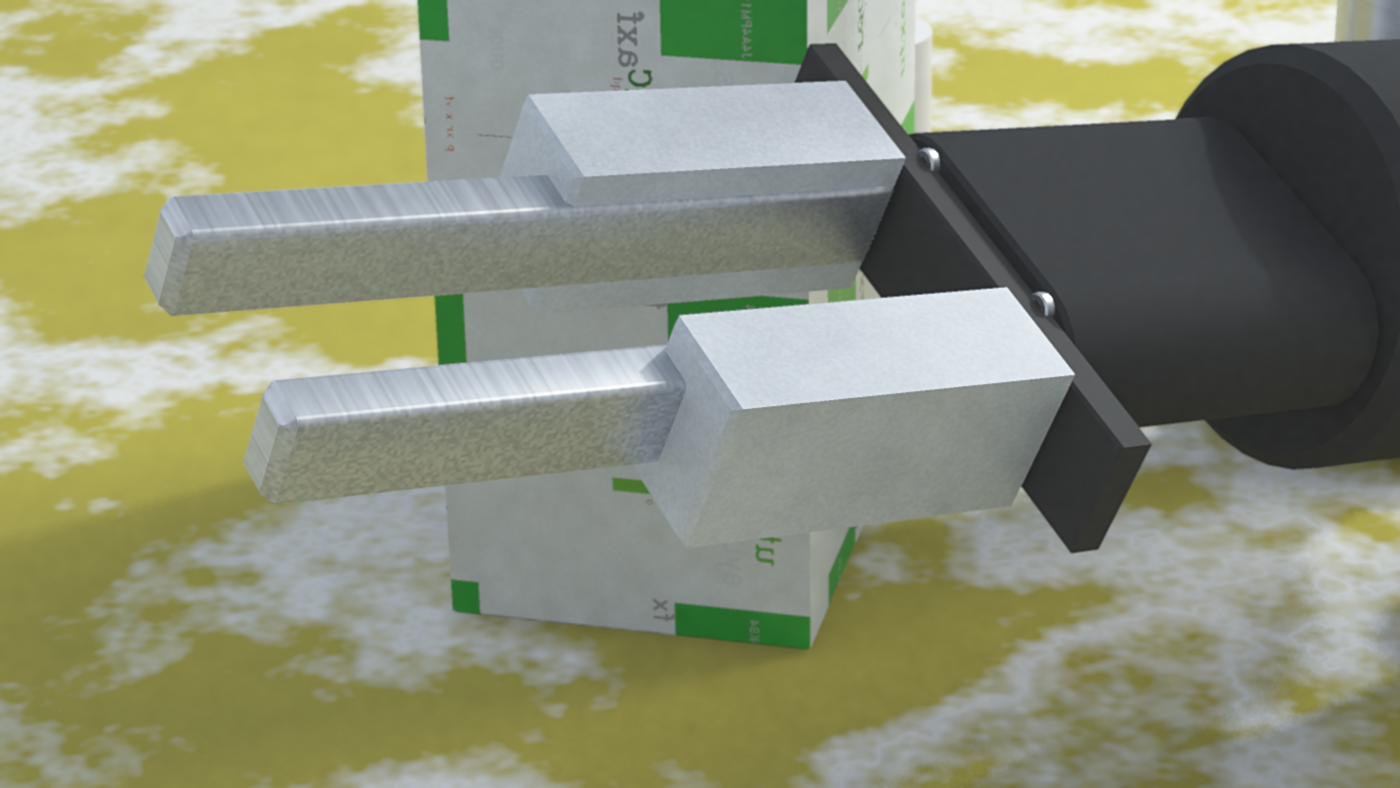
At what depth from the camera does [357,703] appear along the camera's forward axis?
1.901ft

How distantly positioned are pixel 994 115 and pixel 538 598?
0.28 metres

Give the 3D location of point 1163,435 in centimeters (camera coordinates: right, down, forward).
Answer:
(9.4, 0.8, 66.8)

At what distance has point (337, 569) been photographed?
62.4cm

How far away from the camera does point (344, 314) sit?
2.395 feet

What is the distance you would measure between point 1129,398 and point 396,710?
15.7 centimetres

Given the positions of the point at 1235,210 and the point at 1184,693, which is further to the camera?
the point at 1184,693

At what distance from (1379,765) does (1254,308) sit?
10.0 centimetres

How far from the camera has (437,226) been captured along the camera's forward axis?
458mm

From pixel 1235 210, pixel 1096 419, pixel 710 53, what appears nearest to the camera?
pixel 1096 419

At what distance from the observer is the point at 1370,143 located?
508 millimetres

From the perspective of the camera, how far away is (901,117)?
0.64 metres

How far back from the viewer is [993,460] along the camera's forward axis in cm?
47.1

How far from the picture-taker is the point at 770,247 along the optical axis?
49.4cm

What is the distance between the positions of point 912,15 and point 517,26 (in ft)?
0.36

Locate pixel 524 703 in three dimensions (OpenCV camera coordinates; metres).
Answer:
(-0.031, 0.054, 0.578)

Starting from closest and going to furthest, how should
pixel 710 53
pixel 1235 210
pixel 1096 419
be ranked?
pixel 1096 419
pixel 1235 210
pixel 710 53

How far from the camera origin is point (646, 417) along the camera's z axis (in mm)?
446

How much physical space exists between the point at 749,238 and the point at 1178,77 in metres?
0.39

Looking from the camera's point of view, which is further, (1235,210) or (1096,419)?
(1235,210)

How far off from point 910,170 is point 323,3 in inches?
17.74

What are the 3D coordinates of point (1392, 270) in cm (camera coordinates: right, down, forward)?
(10.6, -1.9, 50.6)

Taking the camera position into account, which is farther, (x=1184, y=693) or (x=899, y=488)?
(x=1184, y=693)
